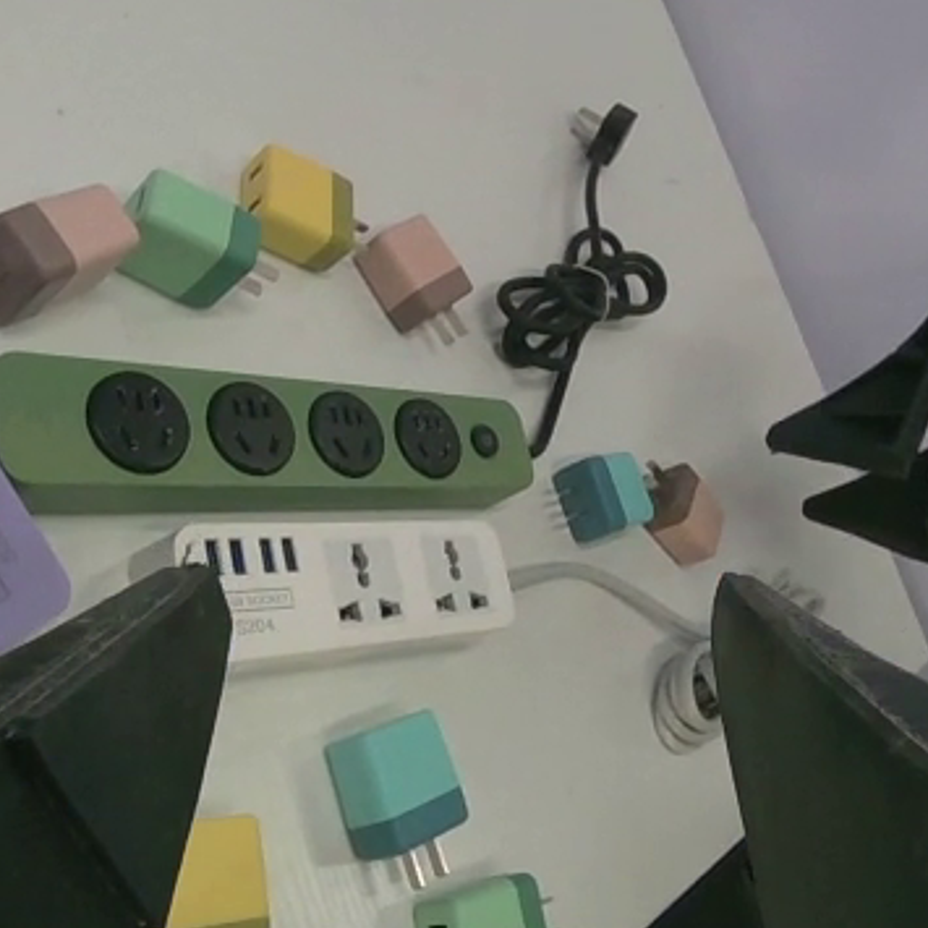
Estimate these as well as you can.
After mirroring the image top-to-bottom, on which side of the gripper, left or right, would the green strip at pixel (247, 424) sit?
left
Which direction, right or left, do you sweep the white strip at pixel (343, 586) to get it farther from the gripper, as the camera sees it?
left
If a printer prints this photo starting from its bottom edge, which of the white strip at pixel (343, 586) or the green strip at pixel (247, 424) gets printed first?
the white strip
After giving the photo a quarter turn to the right, is the gripper below or above the green strip at pixel (247, 424)?
below
